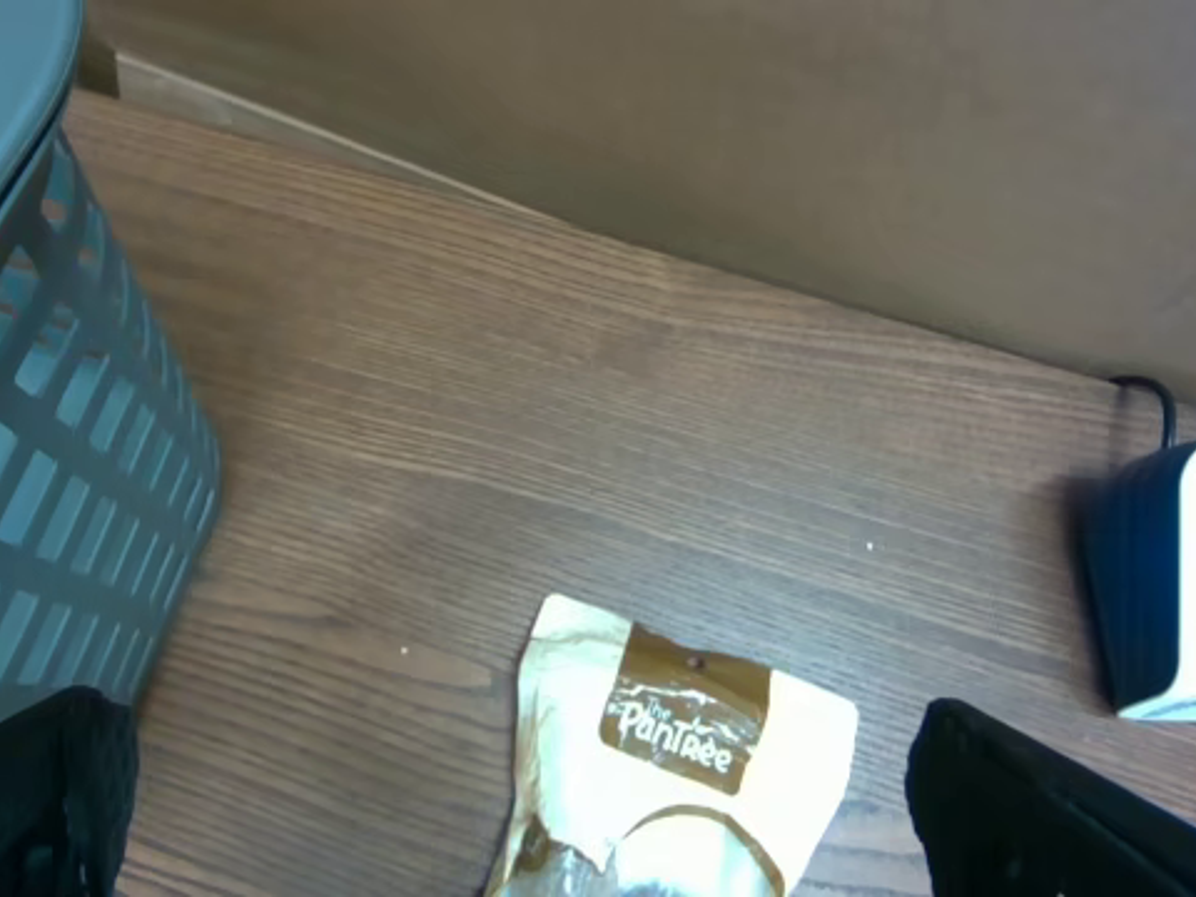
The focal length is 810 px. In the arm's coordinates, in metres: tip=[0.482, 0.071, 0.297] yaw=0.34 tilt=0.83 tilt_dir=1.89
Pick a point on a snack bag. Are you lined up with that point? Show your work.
Snack bag: at (686, 748)
Where the gripper would land, going straight down: (488, 762)
Gap right in the image ≈ 0.086 m
Gap up in the image ≈ 0.008 m
Image right, in the arm's axes = (cos(yaw), sin(yaw)) = (cos(0.34), sin(0.34)) = (0.943, 0.333)
Image up, in the arm's axes = (-sin(yaw), cos(yaw)) = (-0.333, 0.943)
Move = gap right * image right + gap up * image up = 0.086 * (0.943, 0.333) + 0.008 * (-0.333, 0.943) = (0.078, 0.036) m
New position = tip + move = (0.482, 0.071) + (0.078, 0.036) = (0.560, 0.107) m
Distance to move = sqrt(0.078^2 + 0.036^2) = 0.086 m
Lined up (within 0.02 m)? 0.086 >= 0.02, so no
